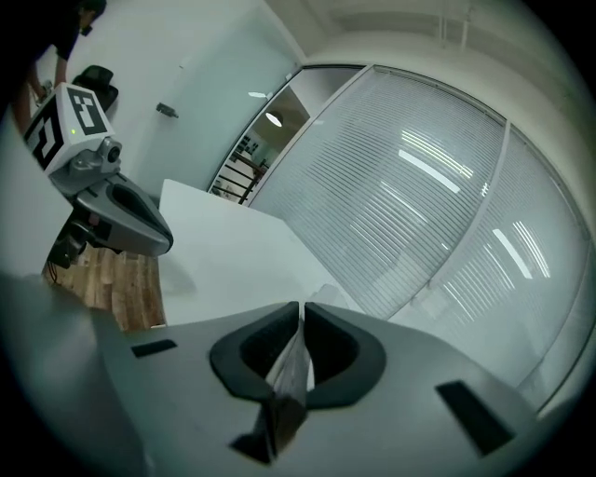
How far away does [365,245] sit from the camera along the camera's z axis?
1.903 feet

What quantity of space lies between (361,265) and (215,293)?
552 millimetres

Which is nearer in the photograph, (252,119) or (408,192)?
(408,192)

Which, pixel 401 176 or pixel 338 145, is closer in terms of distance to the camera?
pixel 401 176

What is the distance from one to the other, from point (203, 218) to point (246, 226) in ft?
0.490

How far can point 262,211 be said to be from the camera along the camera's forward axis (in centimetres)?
90.6

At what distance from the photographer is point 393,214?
1.761 feet

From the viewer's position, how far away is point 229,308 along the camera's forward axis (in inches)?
8.05

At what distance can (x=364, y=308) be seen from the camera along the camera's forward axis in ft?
1.770

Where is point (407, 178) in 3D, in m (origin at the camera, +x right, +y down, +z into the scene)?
(0.474, -0.249, 0.517)

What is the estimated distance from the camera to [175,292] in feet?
0.521

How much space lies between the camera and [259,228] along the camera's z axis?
0.517 m

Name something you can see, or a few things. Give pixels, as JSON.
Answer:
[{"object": "paper", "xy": [296, 358]}]

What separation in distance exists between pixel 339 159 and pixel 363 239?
1.452 ft

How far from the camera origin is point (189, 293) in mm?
175

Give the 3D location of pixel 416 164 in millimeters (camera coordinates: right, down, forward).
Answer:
(529, -320, 498)

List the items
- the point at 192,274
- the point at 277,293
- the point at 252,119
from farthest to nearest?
1. the point at 252,119
2. the point at 277,293
3. the point at 192,274

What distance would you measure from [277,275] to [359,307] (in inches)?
16.40
